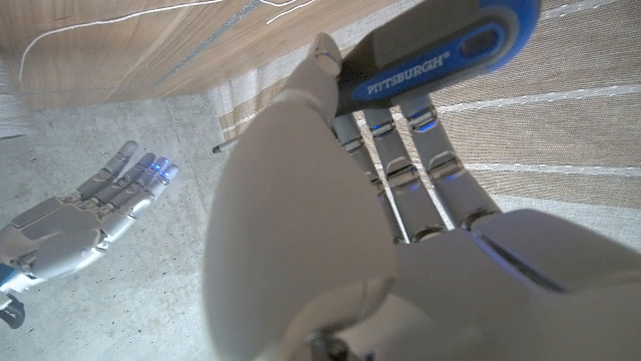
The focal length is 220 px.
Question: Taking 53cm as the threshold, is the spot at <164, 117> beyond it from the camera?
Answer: Yes.

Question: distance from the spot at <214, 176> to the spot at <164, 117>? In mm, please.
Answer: Around 266mm.

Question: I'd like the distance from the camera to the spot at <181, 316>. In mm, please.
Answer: Around 883mm.

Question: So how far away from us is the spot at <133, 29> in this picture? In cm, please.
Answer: Around 31.1cm.

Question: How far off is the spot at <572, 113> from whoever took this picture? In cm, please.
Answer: Around 33.3cm.

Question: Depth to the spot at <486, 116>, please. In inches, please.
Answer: Around 15.6in.

